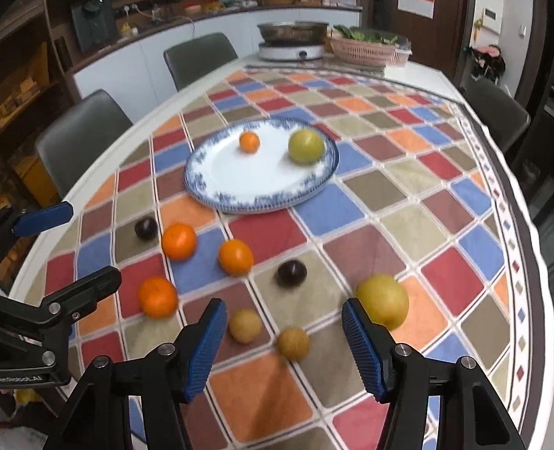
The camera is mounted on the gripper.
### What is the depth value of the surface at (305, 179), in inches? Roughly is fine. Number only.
12

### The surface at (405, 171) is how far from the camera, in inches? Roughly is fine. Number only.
12

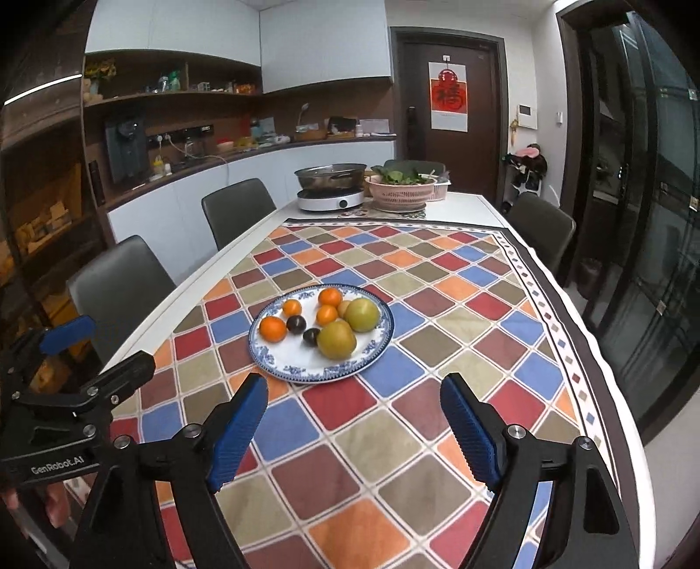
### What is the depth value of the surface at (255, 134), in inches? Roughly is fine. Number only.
78

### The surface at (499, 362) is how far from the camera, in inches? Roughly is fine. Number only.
13

